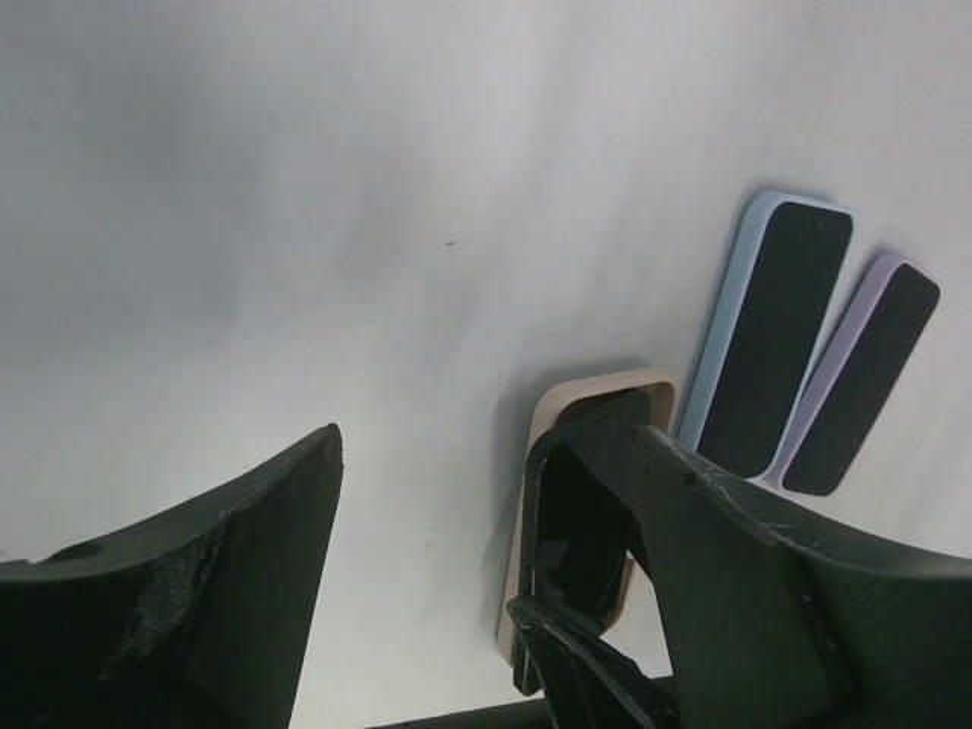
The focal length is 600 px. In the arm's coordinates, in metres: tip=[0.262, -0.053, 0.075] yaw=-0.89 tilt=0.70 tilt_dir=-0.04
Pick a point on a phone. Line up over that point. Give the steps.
Phone: pixel (585, 517)
Where the gripper would land: (389, 358)
Offset right in the image ≈ 0.079 m
Offset up in the image ≈ -0.085 m
Image right, in the arm's axes = (cos(yaw), sin(yaw)) = (cos(-0.89), sin(-0.89)) = (0.629, -0.777)
Image up, in the arm's axes = (-sin(yaw), cos(yaw)) = (0.777, 0.629)
Move = offset right × image right + offset up × image up = 0.079 × (0.629, -0.777) + (-0.085) × (0.777, 0.629) = (-0.016, -0.115) m
New position = tip + move = (0.262, -0.053) + (-0.016, -0.115) = (0.246, -0.168) m
Distance to move = √((-0.016)² + (-0.115)²) = 0.116 m
Lined up before the move (within 0.02 m)? 0.116 ≥ 0.02, so no
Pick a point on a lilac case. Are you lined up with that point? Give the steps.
Lilac case: pixel (866, 381)
Where the gripper would land: (389, 358)
Offset right in the image ≈ 0.295 m
Offset up in the image ≈ -0.068 m
Image right, in the arm's axes = (cos(yaw), sin(yaw)) = (cos(-0.89), sin(-0.89)) = (0.629, -0.777)
Image up, in the arm's axes = (-sin(yaw), cos(yaw)) = (0.777, 0.629)
Move = offset right × image right + offset up × image up = 0.295 × (0.629, -0.777) + (-0.068) × (0.777, 0.629) = (0.133, -0.272) m
New position = tip + move = (0.262, -0.053) + (0.133, -0.272) = (0.395, -0.325) m
Distance to move = √(0.133² + (-0.272)²) = 0.303 m
Lined up (within 0.02 m)? 0.303 ≥ 0.02, so no
